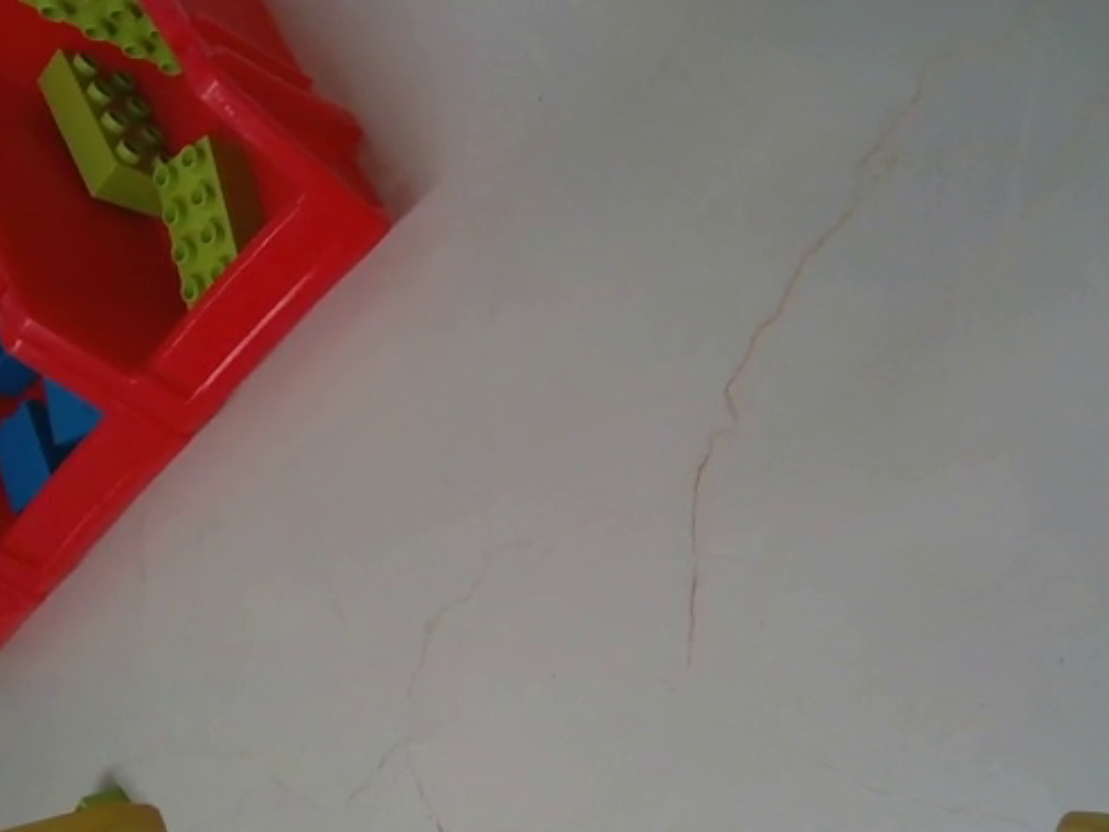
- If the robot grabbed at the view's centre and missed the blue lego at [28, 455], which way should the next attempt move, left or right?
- Left.
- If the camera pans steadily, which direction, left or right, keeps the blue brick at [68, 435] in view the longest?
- Left.
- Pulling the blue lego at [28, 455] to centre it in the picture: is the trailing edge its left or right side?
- Left.
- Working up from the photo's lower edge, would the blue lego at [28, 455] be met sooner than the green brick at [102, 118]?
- Yes.
